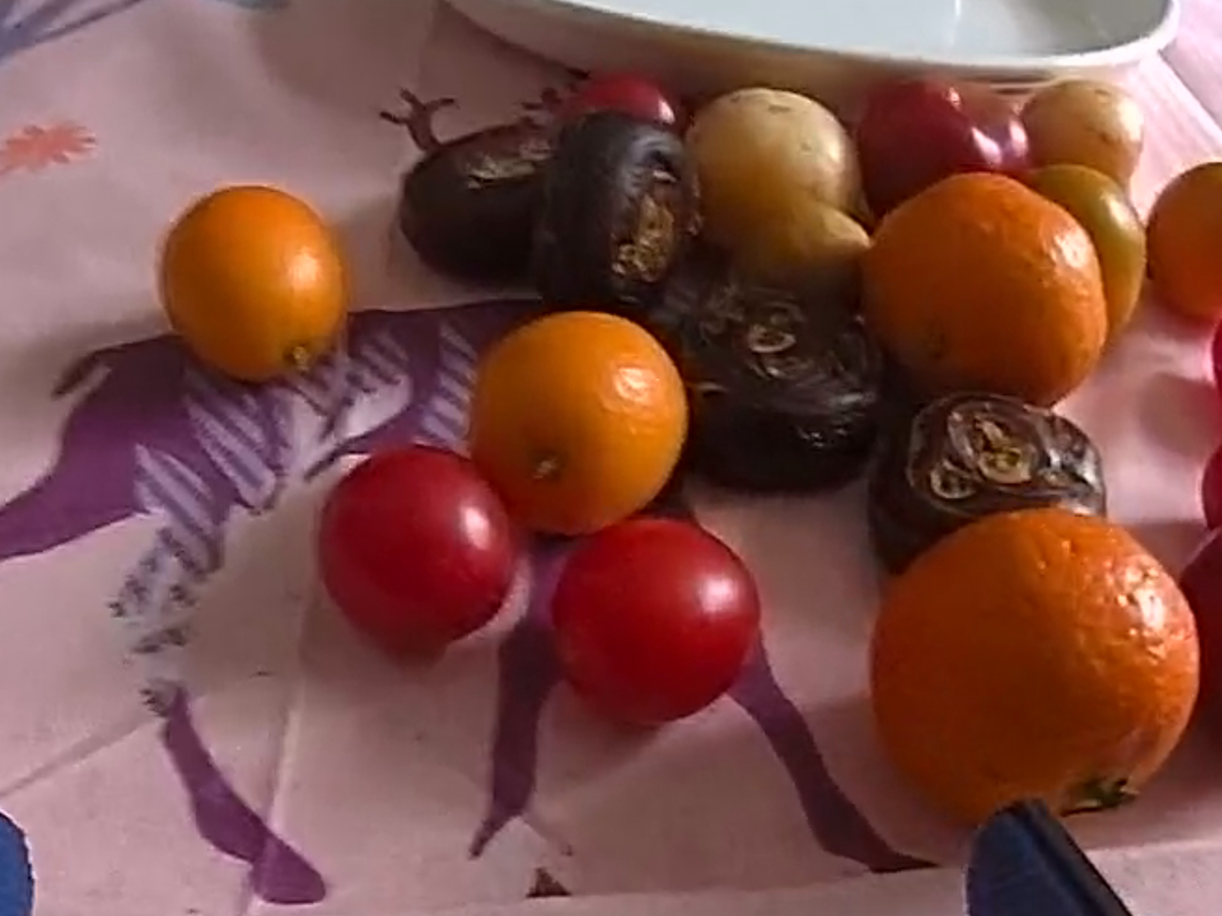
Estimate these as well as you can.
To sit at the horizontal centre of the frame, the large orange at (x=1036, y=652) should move left.
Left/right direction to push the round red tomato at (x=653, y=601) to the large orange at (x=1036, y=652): right.
